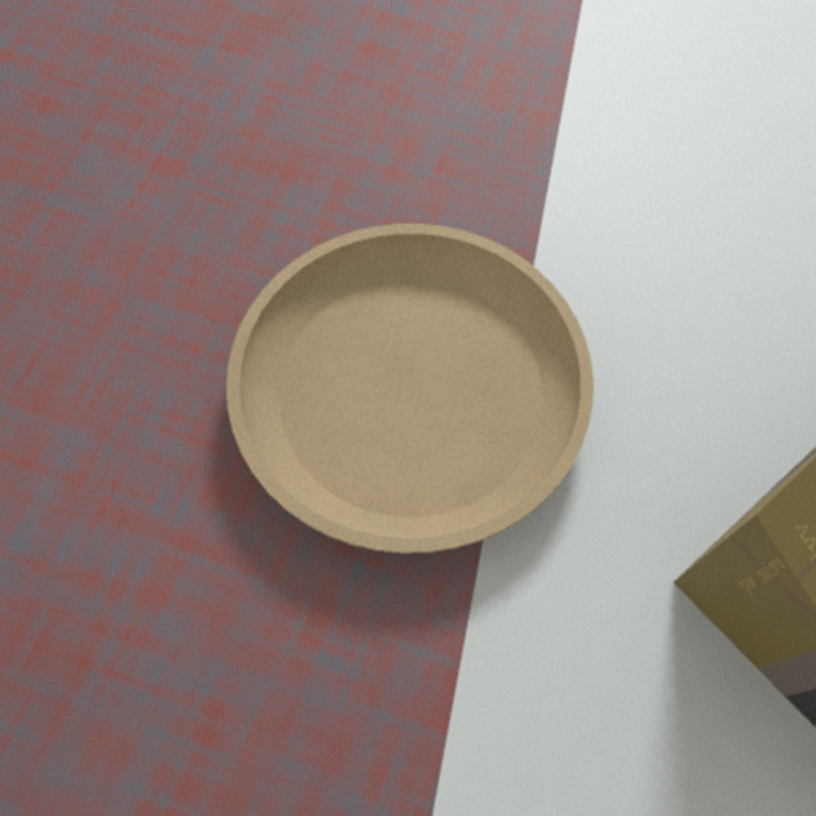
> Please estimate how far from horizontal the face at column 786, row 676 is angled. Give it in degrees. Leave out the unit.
90
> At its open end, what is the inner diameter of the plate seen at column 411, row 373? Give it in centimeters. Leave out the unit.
12.2
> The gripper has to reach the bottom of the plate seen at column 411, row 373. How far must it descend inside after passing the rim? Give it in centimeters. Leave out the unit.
1.4
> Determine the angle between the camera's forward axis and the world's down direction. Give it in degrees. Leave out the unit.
25
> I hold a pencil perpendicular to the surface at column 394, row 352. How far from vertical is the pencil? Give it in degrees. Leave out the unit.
0
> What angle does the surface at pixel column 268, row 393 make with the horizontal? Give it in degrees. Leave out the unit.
32
